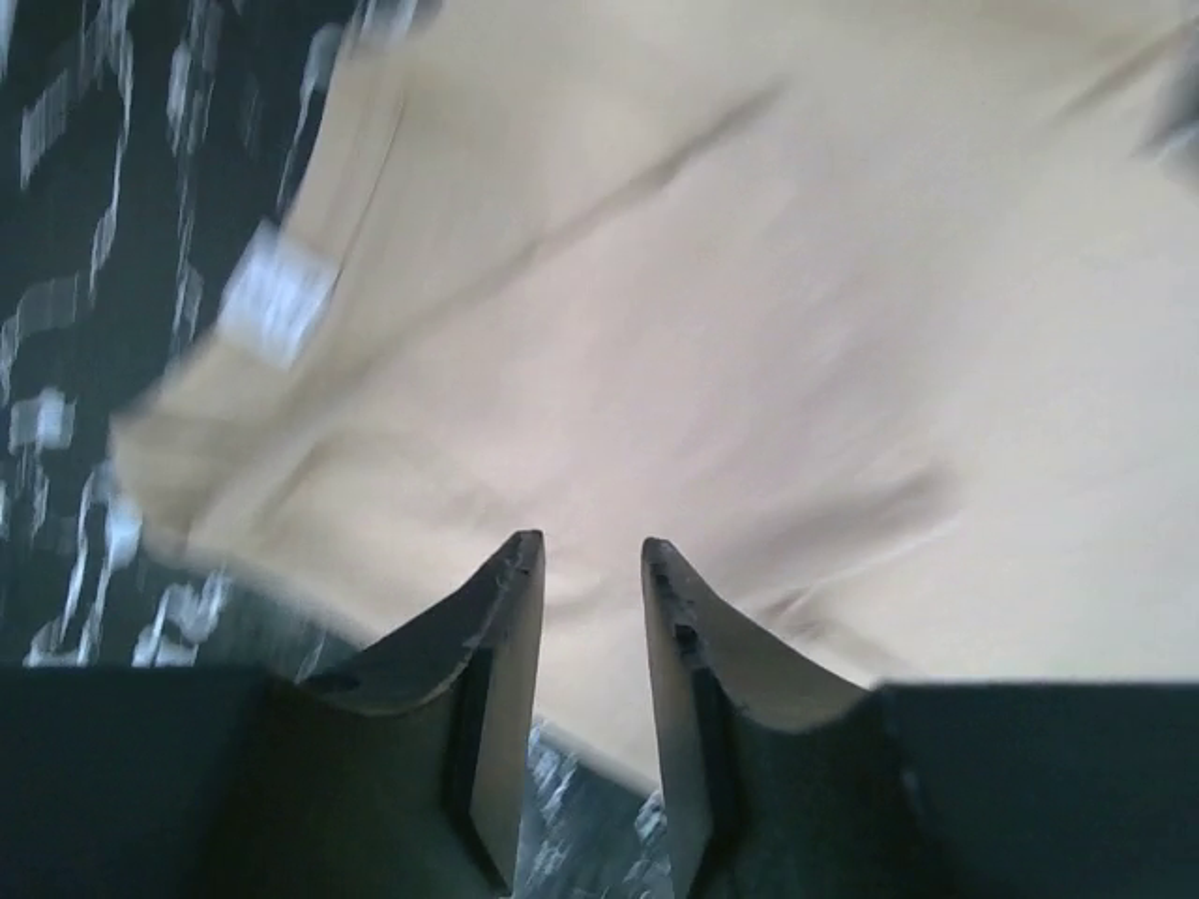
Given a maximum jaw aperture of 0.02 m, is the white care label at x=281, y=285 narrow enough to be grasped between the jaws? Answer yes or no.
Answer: no
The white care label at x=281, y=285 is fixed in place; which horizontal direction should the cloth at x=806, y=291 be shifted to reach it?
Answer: left
